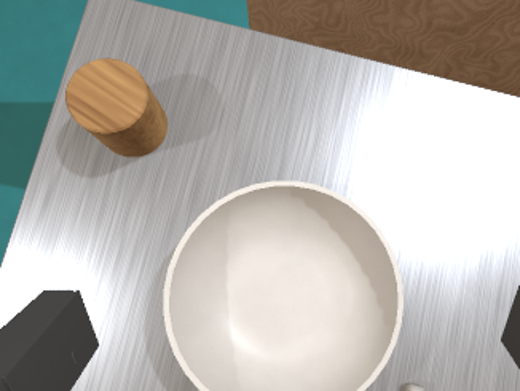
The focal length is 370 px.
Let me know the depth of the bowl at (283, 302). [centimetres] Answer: 21.9 cm
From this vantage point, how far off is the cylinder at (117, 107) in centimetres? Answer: 21.4 cm
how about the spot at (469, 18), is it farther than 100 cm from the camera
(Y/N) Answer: N
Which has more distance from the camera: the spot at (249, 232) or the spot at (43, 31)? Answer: the spot at (43, 31)
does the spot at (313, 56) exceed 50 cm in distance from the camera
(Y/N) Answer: N
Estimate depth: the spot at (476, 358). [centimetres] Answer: 20.9 cm
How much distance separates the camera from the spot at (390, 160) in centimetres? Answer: 24.2 cm
